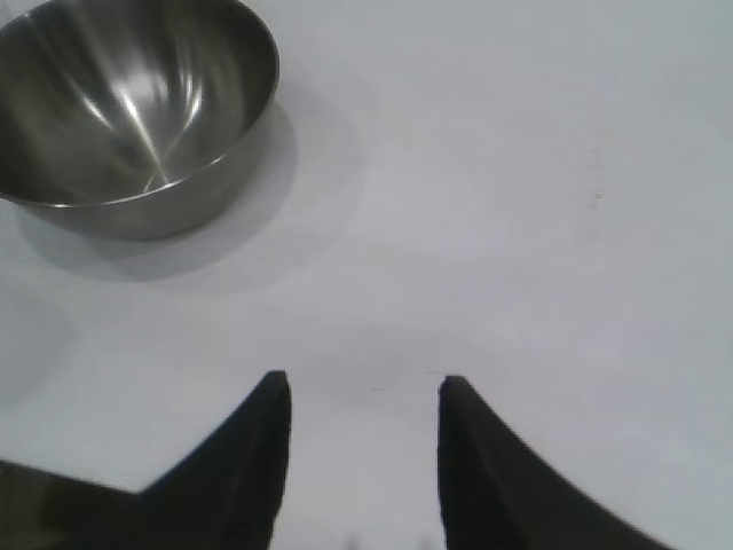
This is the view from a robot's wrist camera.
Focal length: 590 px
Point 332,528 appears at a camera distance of 30 centimeters.
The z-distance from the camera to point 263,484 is 9 centimeters.
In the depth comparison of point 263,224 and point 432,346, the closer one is point 432,346.
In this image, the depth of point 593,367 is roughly 34 centimeters.
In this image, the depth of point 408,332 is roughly 36 centimeters.
